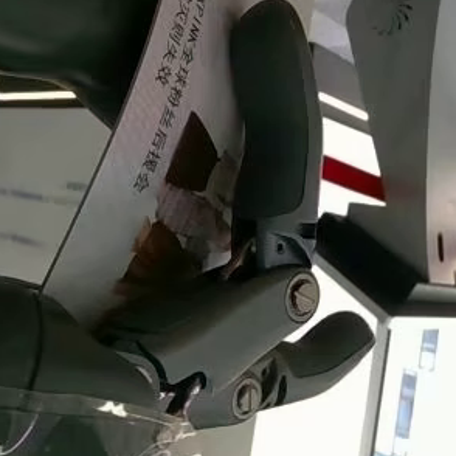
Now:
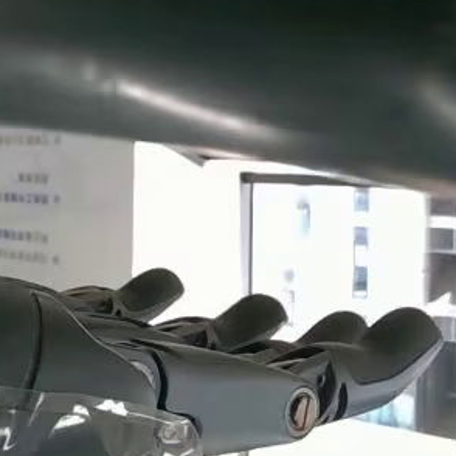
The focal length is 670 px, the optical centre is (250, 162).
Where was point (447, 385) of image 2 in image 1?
out of view
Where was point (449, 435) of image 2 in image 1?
out of view
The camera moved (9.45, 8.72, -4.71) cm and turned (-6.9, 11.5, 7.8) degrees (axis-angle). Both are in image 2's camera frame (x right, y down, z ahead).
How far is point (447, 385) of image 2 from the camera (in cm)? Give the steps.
In image 1: out of view, so can't triangulate
Depth by eye ≈ 339.2 cm
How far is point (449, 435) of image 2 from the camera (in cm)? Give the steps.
In image 1: out of view, so can't triangulate
Depth by eye ≈ 336.3 cm
